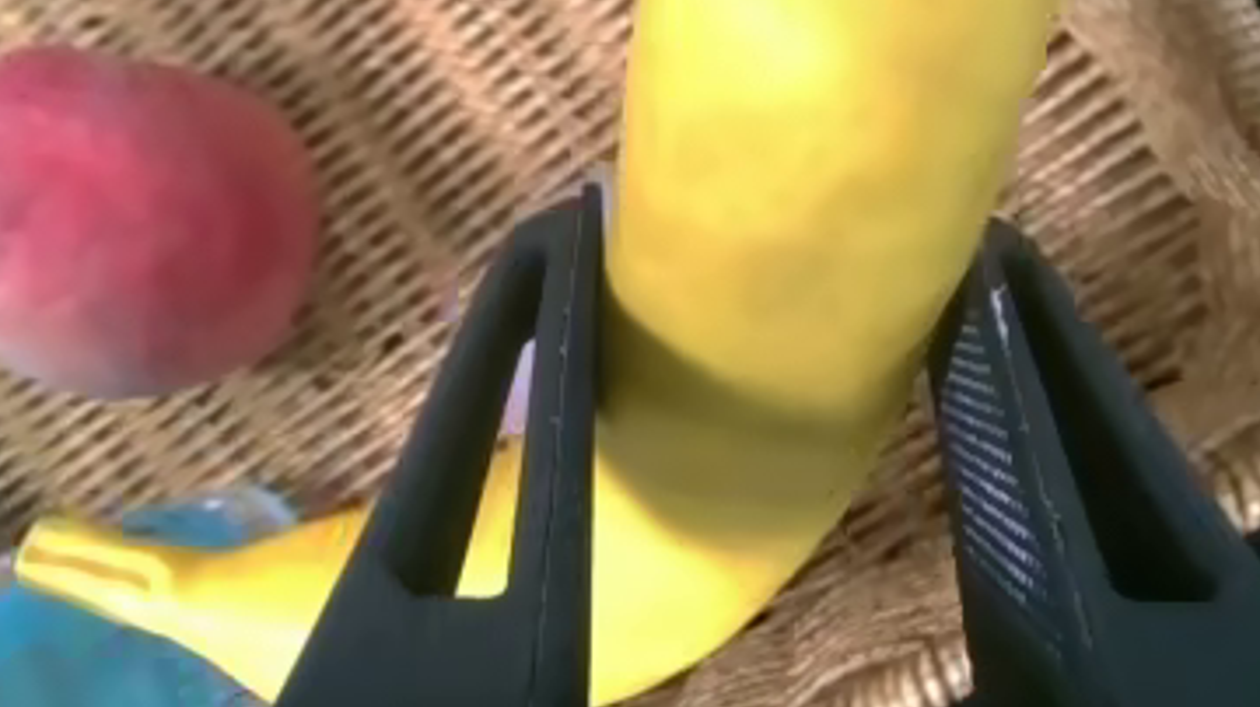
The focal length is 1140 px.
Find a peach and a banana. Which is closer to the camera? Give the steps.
Peach: at (120, 208), depth ≈ 19.6 cm
Banana: at (841, 141), depth ≈ 9.7 cm
Depths: 9.7 < 19.6
Closer: banana
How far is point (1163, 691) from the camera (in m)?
0.075
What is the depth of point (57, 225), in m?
0.193
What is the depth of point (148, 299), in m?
0.203
